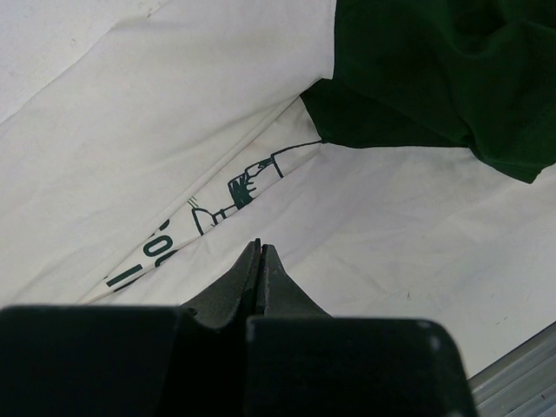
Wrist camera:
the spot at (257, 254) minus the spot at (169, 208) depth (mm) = -111
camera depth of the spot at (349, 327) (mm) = 33
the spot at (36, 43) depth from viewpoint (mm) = 208
